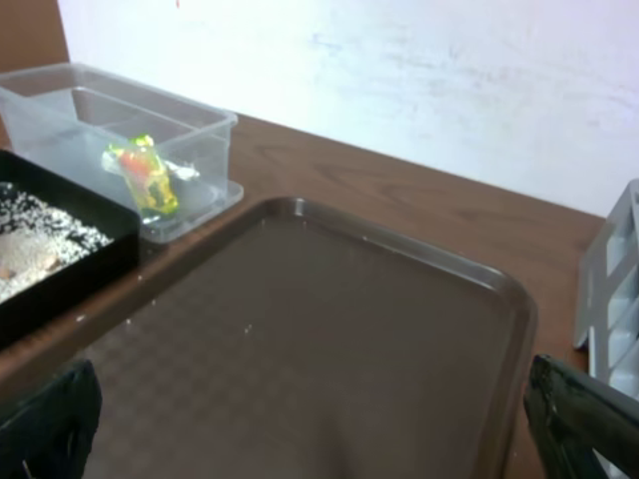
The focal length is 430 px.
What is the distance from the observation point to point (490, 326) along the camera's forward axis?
1.219 feet

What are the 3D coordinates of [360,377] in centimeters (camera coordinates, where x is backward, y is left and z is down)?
(-31.9, -3.0, 10.1)

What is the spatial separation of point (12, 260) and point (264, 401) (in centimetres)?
28.1

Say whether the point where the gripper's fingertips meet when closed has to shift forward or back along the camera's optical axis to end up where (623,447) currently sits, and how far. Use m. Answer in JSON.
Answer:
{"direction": "back", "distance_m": 0.026}

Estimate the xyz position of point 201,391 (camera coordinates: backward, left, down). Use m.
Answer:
(-0.297, 0.082, 0.106)

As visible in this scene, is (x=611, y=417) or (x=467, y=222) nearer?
(x=611, y=417)

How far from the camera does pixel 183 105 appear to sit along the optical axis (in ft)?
1.659

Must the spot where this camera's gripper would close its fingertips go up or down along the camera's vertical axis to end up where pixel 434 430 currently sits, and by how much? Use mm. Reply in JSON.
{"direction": "down", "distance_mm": 92}

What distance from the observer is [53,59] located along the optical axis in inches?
35.91

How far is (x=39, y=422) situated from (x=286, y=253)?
1.192 ft

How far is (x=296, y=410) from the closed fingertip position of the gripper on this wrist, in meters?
0.214

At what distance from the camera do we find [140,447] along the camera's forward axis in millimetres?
261

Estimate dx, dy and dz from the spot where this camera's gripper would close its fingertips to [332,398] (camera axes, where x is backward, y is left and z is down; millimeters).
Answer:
(-208, -12, 77)

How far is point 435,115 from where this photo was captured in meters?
0.600

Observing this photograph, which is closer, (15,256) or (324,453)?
(324,453)

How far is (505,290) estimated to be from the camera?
40.8cm

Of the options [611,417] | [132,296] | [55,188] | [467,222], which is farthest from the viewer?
[467,222]

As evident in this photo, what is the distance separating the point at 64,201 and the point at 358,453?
15.51 inches

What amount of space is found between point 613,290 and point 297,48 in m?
0.527

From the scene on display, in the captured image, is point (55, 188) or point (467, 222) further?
point (467, 222)

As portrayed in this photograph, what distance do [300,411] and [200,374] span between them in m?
0.077

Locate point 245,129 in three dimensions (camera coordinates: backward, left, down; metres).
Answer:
(-0.704, 0.122, -0.180)

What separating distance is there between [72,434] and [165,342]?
25.8 cm

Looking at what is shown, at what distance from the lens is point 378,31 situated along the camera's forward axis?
0.588 meters

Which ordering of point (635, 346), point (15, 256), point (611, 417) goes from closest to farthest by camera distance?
point (611, 417) < point (635, 346) < point (15, 256)

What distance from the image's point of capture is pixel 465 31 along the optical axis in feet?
1.761

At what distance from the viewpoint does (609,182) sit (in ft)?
1.756
